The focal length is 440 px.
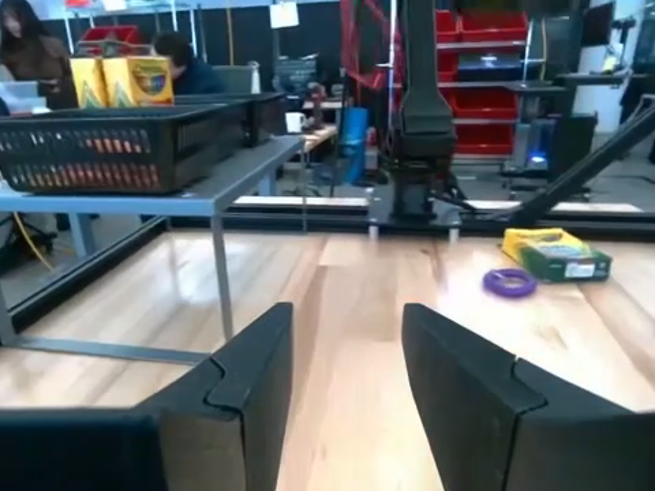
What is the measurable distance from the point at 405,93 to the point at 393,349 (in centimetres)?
34.0

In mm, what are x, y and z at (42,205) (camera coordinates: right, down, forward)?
(-208, -29, 312)

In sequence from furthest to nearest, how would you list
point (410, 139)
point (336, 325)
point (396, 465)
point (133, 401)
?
point (410, 139) → point (336, 325) → point (133, 401) → point (396, 465)

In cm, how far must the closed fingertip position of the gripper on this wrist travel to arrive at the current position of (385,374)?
24.2

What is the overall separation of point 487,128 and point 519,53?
24.58 inches

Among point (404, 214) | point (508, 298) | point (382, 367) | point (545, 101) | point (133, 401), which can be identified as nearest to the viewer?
point (133, 401)

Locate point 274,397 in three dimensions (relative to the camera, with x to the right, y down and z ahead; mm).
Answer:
(-10, 28, 80)

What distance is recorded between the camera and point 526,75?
12.081 ft

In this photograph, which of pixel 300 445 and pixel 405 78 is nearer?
pixel 300 445

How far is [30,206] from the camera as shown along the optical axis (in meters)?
0.32

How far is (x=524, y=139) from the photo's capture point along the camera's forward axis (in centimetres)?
369.6

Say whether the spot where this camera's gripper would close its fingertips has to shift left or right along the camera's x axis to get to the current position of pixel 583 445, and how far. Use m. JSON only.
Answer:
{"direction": "right", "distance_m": 0.021}

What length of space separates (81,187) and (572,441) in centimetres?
33.2

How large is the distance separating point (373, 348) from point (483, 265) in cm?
22.0

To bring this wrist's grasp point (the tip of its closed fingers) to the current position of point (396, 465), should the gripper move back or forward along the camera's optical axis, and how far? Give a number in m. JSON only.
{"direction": "forward", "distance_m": 0.146}

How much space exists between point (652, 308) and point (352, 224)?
35.2cm

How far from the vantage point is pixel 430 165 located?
1.939ft

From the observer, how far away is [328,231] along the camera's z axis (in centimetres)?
63.7

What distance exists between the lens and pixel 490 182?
360.5 cm

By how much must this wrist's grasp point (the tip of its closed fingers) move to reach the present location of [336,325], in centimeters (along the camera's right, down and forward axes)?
(0.2, 5.3, 29.3)

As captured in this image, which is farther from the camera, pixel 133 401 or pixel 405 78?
pixel 405 78

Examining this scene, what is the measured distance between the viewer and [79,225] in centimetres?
250.7

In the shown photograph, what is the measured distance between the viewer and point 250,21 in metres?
4.09

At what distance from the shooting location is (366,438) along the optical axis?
0.906ft

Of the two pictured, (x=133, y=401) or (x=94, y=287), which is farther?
(x=94, y=287)

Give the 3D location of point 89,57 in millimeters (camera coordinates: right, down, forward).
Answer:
(-216, -169, 390)
